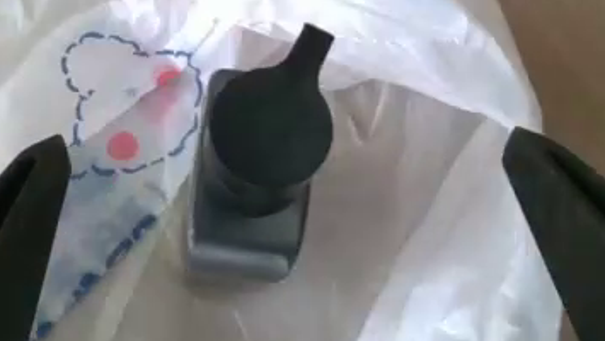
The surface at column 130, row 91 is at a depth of 9 inches.
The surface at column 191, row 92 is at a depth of 9 inches.
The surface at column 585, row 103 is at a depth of 12 inches.
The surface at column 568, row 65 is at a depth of 12 inches.
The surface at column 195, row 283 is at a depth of 9 inches.
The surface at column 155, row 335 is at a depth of 9 inches.
